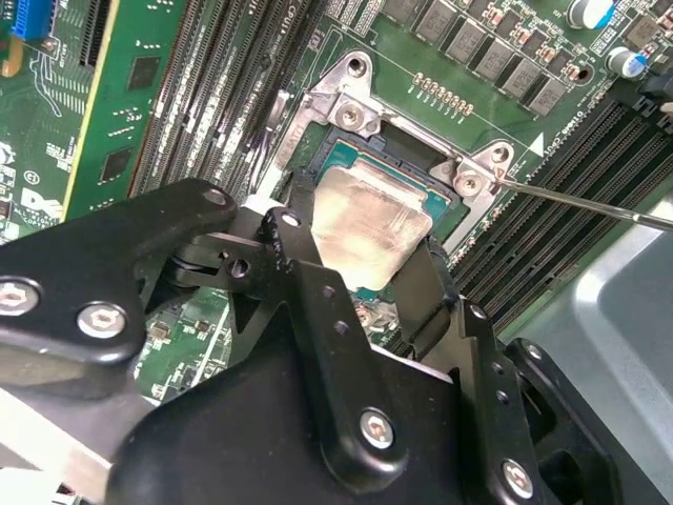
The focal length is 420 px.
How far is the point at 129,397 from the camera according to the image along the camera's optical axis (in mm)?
61

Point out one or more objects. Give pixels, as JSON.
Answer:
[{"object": "thin wire locking lever", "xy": [588, 204]}]

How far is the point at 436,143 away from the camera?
0.440 feet

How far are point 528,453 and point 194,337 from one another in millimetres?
153

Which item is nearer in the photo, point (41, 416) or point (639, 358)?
point (41, 416)

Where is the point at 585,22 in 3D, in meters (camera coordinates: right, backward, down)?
(0.068, -0.111, -0.061)

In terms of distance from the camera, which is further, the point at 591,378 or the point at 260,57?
the point at 591,378

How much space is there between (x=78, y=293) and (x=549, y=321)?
17.1 centimetres

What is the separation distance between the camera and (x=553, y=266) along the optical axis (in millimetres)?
164

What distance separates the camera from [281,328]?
0.09 metres

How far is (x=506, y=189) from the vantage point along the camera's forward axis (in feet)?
0.48

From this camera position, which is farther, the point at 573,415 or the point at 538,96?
the point at 538,96

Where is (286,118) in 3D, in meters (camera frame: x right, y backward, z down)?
(-0.015, -0.133, -0.042)

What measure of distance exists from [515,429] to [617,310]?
102mm

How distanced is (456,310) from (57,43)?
14.2cm

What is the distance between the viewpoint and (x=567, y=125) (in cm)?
13.4

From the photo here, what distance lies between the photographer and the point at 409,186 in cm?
14.1

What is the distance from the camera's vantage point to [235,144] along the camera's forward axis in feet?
0.45
